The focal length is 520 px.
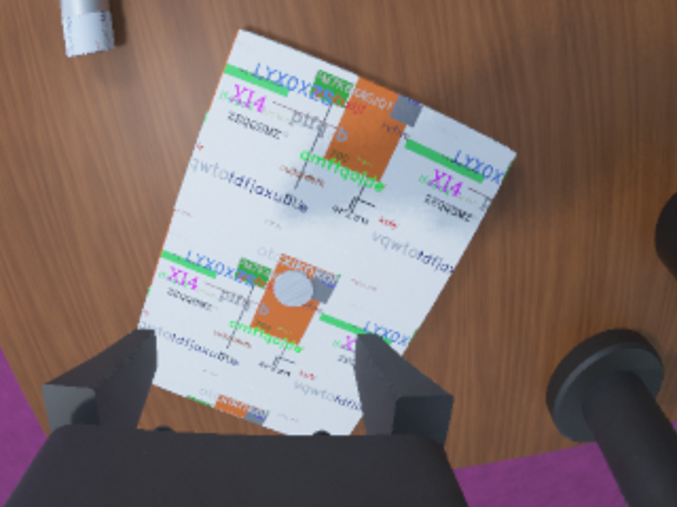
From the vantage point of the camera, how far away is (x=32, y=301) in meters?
0.31

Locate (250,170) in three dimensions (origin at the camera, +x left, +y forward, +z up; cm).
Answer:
(4.5, 26.4, 4.3)

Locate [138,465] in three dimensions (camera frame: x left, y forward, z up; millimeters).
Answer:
(37, 86, -40)

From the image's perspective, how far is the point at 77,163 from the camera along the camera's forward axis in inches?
10.73

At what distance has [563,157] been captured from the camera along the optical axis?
0.900 feet

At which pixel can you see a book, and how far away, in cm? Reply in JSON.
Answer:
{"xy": [314, 212], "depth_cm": 27.3}

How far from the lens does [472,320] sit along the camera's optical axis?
31.6 centimetres

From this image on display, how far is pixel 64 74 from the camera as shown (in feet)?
0.82

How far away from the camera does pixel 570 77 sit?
25.6 cm

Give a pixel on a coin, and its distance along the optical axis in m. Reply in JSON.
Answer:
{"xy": [293, 288], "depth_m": 0.289}

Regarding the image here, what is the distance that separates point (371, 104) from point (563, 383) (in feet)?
0.72

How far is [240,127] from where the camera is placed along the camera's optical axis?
0.25 metres

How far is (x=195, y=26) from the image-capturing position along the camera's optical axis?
0.24m

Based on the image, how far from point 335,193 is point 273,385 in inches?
5.20

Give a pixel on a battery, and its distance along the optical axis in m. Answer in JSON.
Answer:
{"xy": [85, 7], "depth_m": 0.215}

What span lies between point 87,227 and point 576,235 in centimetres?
29.7
